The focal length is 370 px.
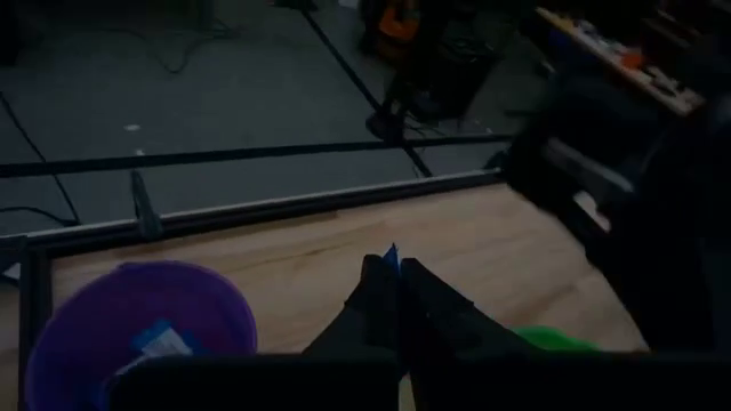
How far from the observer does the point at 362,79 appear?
282.0cm

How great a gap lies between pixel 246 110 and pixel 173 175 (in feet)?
2.144

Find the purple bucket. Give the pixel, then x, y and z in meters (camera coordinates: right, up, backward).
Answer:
[126,331], at (-0.219, -0.111, -0.331)

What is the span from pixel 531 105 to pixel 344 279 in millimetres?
3642

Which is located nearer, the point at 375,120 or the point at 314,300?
the point at 314,300

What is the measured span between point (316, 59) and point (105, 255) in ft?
8.664

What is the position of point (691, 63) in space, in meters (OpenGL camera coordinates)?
(2.476, 1.113, -2.799)

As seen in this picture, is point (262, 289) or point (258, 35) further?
point (258, 35)

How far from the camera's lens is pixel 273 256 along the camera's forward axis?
49.4cm

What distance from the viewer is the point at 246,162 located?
1816 mm

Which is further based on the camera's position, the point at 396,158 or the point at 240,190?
the point at 396,158

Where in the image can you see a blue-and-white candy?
[390,256]

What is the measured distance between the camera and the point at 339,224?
57.2 cm

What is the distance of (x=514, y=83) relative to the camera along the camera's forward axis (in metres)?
3.806

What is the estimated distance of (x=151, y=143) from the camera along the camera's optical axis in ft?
5.560

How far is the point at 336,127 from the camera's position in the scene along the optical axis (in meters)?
2.283

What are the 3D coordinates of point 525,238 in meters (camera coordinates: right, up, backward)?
(0.303, -0.056, -0.708)

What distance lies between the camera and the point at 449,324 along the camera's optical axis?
6.5 cm

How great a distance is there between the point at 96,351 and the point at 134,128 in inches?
68.20
